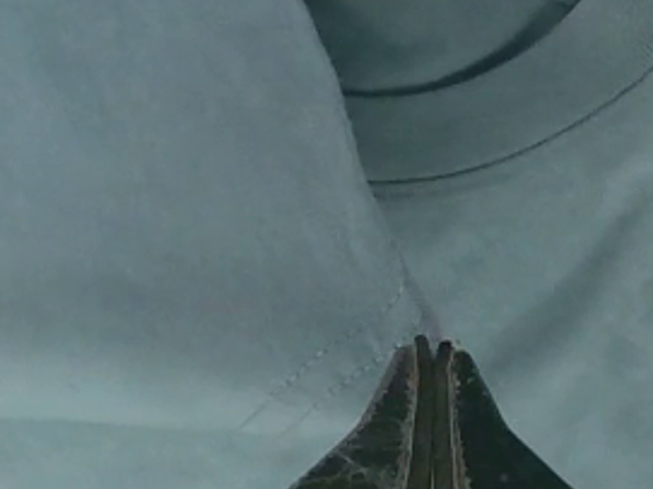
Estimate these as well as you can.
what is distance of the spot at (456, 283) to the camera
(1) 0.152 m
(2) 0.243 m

(2) 0.243 m

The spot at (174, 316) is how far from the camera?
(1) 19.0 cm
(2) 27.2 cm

(2) 27.2 cm

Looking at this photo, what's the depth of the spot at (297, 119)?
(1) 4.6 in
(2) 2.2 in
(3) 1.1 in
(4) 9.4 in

(4) 9.4 in

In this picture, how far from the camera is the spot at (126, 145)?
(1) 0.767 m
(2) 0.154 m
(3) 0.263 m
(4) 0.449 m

(3) 0.263 m

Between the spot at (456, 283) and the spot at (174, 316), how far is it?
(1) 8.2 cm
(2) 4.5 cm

(1) 8.2 cm

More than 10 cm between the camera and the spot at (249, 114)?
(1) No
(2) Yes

(2) Yes

